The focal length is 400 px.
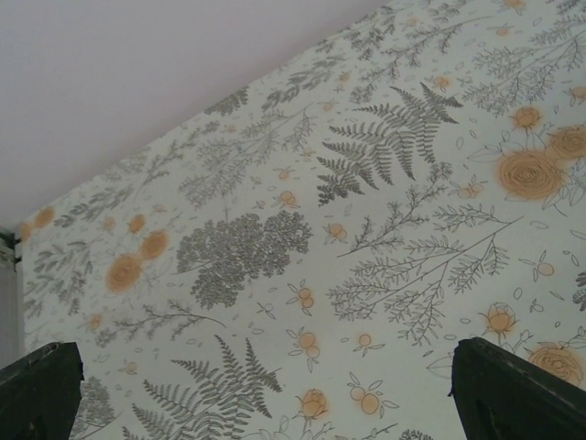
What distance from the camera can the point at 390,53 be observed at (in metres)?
0.422

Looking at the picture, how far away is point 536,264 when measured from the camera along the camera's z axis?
11.39 inches

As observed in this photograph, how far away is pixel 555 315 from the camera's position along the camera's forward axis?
0.271m

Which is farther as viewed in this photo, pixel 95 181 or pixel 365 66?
pixel 95 181

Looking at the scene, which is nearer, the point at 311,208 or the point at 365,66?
the point at 311,208

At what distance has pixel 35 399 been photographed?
0.073m

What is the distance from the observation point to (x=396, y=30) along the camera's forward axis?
1.427ft

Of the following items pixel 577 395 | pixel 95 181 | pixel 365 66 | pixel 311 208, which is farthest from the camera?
pixel 95 181

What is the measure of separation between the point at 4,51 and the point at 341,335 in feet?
1.243

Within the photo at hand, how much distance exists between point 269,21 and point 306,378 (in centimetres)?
35.8

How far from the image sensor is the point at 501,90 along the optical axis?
36.4 cm

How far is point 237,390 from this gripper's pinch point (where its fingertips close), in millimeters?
228

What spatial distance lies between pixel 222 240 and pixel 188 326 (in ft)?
0.273

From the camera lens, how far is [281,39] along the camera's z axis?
0.449 metres

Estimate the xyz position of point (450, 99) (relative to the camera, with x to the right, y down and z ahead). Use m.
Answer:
(0.143, -0.110, 0.374)

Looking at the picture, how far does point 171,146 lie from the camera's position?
1.471 ft

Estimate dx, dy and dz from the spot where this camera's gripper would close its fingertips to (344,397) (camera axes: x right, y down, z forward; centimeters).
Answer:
(4.2, 8.9, 18.4)

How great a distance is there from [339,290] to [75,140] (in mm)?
338

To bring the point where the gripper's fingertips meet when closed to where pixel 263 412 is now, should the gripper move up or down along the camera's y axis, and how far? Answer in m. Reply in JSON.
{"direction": "down", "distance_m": 0.106}

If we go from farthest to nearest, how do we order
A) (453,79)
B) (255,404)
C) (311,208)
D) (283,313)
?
(453,79) → (311,208) → (283,313) → (255,404)

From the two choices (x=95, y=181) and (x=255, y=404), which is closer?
(x=255, y=404)

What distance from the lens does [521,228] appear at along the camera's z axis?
303mm

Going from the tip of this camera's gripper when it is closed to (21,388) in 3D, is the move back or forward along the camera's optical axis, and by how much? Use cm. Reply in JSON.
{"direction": "back", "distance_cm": 2.6}

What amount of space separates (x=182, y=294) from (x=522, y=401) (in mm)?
314

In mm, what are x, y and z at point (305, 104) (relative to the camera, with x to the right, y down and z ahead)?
(12, -122, 421)

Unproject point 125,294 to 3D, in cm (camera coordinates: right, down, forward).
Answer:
(-16.1, 7.2, 36.8)

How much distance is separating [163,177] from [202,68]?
5.08 inches
